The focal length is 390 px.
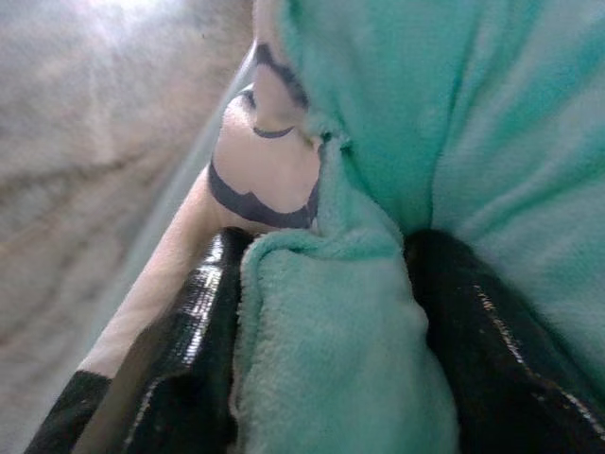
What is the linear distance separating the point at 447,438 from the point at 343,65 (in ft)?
0.241

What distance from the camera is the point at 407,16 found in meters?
0.073

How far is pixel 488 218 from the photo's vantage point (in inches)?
3.23

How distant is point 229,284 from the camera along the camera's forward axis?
0.067 metres

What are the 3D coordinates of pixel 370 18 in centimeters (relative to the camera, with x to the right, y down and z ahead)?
(1.2, -4.0, 7.2)

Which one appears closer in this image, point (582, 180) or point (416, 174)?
point (582, 180)

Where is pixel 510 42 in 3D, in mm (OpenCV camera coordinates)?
(39, -36, 73)

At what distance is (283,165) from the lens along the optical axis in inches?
3.41

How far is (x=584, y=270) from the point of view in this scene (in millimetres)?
66

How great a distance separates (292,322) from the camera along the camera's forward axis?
0.202ft

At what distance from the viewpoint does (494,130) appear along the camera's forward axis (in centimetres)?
7.7

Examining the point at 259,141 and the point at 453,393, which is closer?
the point at 453,393

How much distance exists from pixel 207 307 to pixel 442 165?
59 millimetres

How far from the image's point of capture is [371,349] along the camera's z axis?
65 mm

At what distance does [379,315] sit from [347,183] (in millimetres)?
28

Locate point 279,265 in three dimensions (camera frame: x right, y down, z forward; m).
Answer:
(-0.005, 0.006, 0.068)

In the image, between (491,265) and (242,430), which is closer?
(242,430)

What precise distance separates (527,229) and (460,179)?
0.67 inches

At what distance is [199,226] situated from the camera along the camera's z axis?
4.24 inches

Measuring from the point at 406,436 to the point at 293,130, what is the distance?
64 mm

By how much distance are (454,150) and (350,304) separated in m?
0.042
